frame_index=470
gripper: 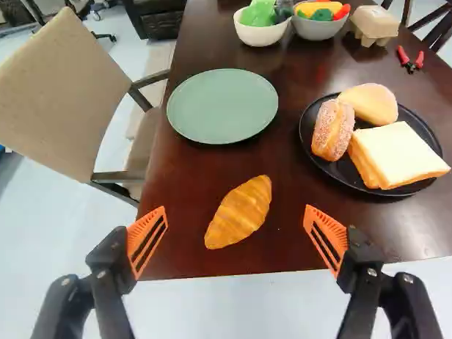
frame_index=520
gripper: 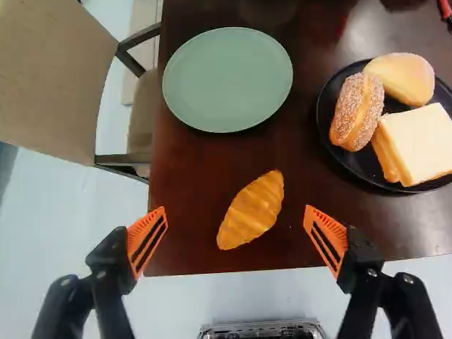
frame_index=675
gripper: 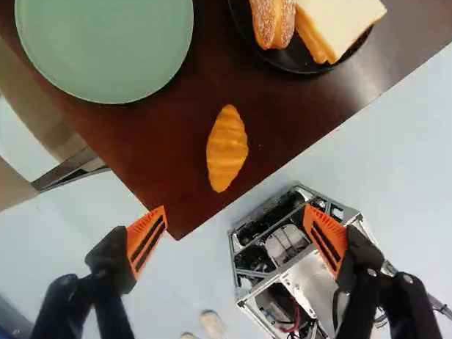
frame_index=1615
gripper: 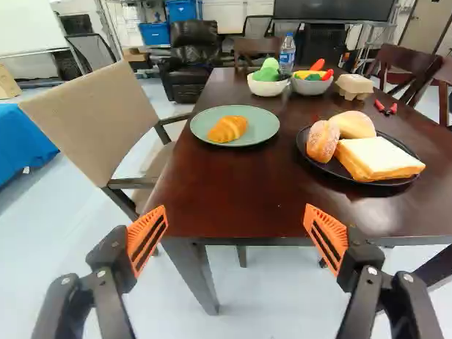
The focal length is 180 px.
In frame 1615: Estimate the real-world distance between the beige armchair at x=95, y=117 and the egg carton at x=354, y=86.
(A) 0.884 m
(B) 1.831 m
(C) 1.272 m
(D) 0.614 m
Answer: A
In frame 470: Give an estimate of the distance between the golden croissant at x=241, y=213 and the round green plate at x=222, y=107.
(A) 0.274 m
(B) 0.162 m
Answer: A
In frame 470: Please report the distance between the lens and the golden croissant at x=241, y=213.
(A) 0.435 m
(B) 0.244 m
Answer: B
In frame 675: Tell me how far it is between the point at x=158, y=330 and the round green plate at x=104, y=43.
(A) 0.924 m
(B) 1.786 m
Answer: B
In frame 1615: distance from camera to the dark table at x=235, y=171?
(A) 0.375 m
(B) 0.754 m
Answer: A
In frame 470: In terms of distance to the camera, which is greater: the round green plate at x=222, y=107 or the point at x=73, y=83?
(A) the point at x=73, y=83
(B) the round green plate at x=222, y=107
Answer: A
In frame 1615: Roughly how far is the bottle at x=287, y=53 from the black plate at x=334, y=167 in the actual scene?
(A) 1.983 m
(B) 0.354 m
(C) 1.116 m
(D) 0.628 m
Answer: D
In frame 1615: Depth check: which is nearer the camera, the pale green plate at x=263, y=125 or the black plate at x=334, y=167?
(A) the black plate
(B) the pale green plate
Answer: A
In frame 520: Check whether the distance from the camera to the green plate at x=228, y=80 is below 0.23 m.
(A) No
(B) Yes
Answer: A
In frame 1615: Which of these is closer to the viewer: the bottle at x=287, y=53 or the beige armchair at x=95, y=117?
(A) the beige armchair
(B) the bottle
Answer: A
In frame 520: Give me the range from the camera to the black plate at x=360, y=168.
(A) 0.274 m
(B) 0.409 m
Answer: A
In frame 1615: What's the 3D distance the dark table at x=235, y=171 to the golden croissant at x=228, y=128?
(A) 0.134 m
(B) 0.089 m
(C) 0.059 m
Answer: A
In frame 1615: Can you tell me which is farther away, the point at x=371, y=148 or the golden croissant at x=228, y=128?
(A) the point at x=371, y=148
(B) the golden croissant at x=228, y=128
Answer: B
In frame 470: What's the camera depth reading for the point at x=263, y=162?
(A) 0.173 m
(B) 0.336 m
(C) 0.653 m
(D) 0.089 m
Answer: B
